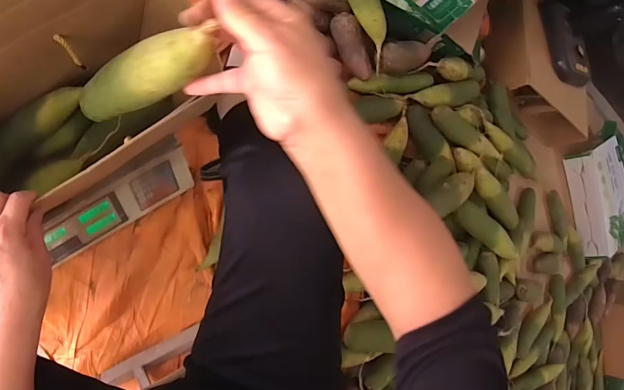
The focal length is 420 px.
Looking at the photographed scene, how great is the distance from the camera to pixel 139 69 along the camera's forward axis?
0.313 meters

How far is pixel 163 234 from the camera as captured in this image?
708 mm

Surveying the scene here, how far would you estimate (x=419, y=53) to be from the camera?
2.896 feet

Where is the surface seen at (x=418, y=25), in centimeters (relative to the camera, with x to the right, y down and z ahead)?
(28.0, -39.2, 93.4)

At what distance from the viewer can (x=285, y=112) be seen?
265 millimetres

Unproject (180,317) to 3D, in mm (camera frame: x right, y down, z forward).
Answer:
(-229, 222, 709)

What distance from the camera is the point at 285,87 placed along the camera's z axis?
0.252 metres

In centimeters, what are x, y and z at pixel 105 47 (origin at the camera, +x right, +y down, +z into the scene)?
(-23.5, -18.3, 43.9)

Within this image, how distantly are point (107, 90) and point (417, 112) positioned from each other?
0.727 meters

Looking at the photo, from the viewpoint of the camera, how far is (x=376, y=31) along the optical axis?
0.810 metres

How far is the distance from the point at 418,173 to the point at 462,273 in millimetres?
626

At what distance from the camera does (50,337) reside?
607 millimetres

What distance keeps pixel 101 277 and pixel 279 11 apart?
0.584 m

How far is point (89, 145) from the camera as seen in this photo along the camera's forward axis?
521 mm

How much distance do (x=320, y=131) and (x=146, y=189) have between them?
49.0 cm

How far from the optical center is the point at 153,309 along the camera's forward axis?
695mm
